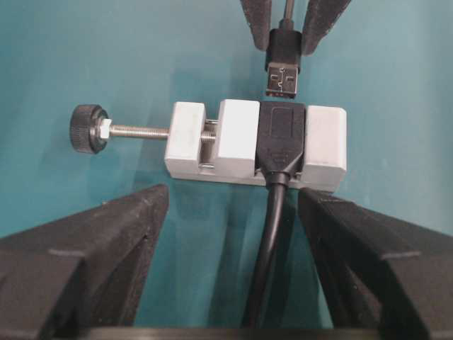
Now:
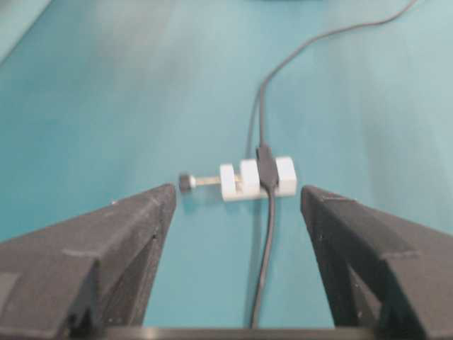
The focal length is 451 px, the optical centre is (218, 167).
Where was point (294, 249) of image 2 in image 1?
hidden
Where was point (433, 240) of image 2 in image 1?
on the gripper
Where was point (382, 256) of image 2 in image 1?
on the gripper
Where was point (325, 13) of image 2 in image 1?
out of view
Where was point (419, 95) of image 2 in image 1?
out of view
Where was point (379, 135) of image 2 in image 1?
out of view
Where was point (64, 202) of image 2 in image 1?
out of view
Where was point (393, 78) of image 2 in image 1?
out of view
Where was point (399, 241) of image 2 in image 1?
on the gripper
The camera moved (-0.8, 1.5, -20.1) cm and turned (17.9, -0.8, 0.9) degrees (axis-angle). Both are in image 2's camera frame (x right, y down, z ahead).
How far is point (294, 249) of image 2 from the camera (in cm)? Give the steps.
Match in image 1: hidden, so can't triangulate
Depth ≈ 34.4 cm
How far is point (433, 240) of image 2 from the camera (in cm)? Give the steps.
Match in image 1: it moves with the camera, so can't triangulate
Depth ≈ 10.3 cm
